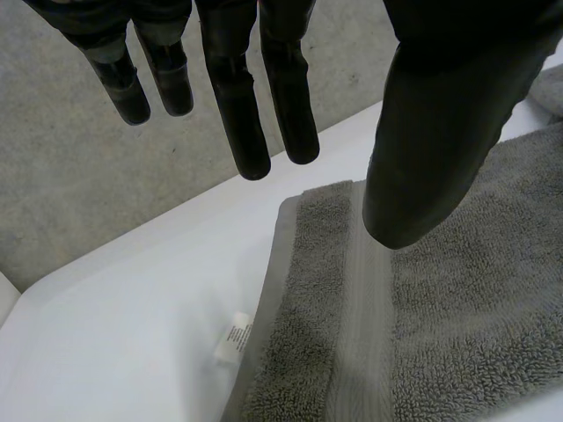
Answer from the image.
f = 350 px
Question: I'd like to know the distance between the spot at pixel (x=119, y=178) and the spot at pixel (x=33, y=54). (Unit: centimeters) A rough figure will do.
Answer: 23

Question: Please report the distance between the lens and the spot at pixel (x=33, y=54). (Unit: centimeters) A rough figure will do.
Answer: 54

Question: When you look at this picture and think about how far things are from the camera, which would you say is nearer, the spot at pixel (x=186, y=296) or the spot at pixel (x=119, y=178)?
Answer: spot at pixel (x=186, y=296)

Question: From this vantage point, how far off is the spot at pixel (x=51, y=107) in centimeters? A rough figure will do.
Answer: 57

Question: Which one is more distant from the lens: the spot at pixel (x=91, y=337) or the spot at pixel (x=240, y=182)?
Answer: spot at pixel (x=240, y=182)

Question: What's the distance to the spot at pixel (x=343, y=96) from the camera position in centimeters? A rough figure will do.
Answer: 77

